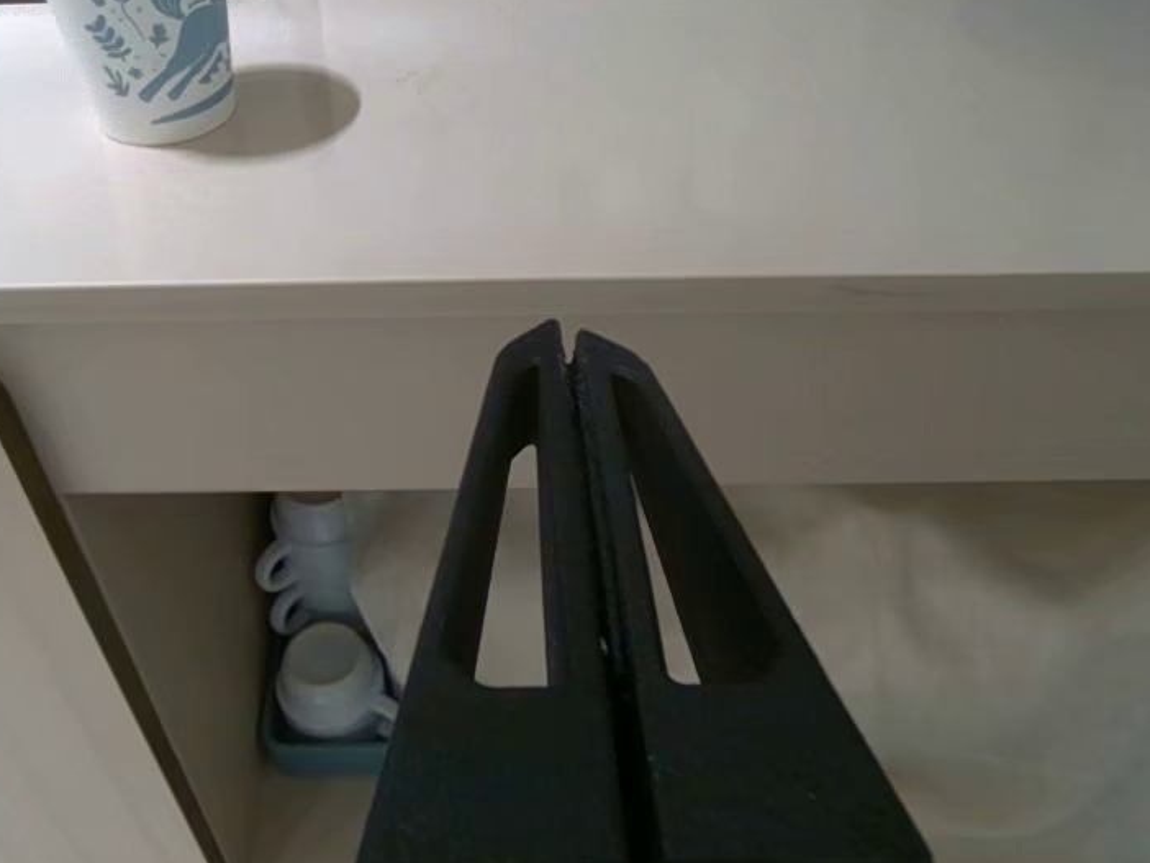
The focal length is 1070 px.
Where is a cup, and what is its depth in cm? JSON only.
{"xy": [333, 680], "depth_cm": 70.7}
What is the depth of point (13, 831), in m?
0.588
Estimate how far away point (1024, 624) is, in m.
0.623
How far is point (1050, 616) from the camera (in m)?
0.620
